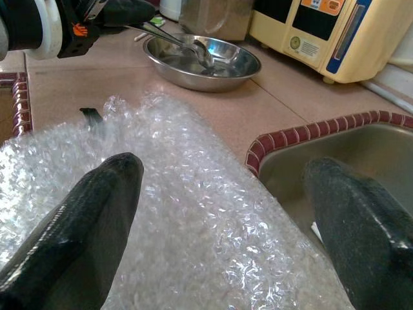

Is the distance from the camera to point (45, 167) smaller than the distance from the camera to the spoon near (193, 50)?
Yes
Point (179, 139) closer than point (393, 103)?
Yes
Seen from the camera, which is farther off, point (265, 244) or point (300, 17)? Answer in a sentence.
The farther one is point (300, 17).
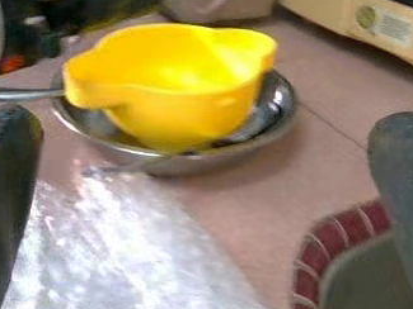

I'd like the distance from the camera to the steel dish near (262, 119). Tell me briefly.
Approximately 33.4 cm.
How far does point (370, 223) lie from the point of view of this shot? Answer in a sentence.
The camera is 29.3 cm from point (370, 223).
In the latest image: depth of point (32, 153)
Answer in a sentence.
That's 9.0 cm.
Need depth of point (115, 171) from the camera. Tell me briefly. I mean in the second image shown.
Looks like 30.2 cm.
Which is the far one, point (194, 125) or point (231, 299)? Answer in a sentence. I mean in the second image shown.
Point (194, 125) is the more distant one.
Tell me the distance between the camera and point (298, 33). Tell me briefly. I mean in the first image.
Looks like 40.6 cm.
